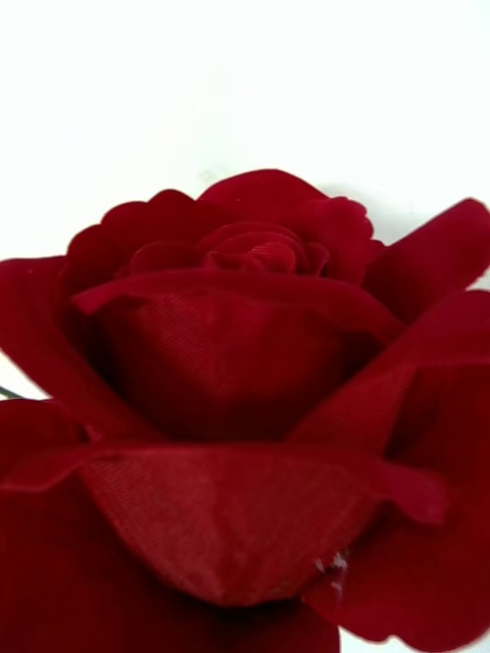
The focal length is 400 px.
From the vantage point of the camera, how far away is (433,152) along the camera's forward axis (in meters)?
0.095

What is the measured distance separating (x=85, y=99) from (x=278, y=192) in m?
0.060

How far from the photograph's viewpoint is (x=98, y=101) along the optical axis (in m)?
0.109

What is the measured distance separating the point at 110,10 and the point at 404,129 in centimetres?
8.0

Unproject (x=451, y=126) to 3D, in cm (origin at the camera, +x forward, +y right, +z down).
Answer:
(9.2, 4.9, -4.7)

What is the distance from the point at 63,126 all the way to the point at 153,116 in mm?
28

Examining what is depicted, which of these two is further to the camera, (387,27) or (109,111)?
(109,111)

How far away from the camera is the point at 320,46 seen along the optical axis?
0.306 ft

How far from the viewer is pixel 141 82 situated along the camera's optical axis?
10.5 centimetres

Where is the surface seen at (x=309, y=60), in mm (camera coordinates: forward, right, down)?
(95, 17, -64)

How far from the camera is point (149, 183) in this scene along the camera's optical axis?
11.4 centimetres

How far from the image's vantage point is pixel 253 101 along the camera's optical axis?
0.330 ft

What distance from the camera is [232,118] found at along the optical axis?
103 mm

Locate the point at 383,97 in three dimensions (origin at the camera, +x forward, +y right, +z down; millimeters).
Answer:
(94, 34, -54)

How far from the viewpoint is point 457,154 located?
94 mm

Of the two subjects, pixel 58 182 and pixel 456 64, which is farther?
pixel 58 182

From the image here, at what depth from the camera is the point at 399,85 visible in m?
0.092

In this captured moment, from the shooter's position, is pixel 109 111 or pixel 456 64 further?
pixel 109 111

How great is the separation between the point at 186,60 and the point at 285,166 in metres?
0.037

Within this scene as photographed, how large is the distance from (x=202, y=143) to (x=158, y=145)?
0.013 m

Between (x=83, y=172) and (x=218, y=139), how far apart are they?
0.042m
